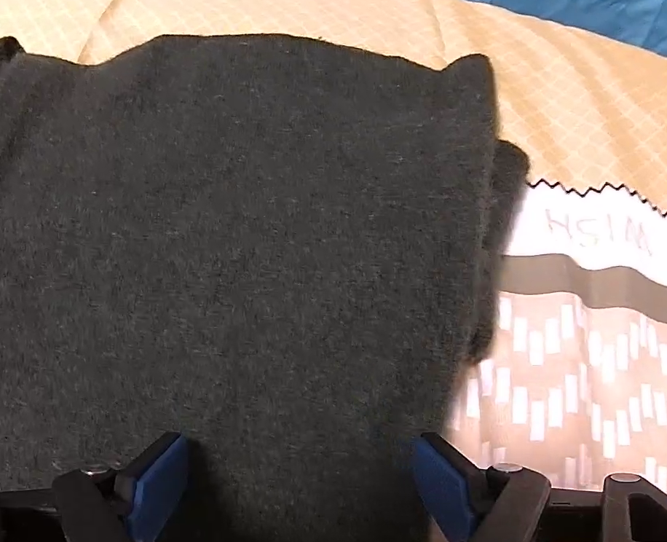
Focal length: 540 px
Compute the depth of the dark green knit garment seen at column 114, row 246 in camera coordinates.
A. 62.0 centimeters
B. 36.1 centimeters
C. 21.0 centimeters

C. 21.0 centimeters

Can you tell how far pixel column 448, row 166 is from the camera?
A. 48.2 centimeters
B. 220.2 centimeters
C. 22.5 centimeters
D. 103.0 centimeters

C. 22.5 centimeters

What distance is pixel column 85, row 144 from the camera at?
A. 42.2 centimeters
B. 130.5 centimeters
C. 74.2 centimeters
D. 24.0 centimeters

D. 24.0 centimeters

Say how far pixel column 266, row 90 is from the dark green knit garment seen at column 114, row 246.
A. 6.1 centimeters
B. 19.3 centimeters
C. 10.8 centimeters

C. 10.8 centimeters

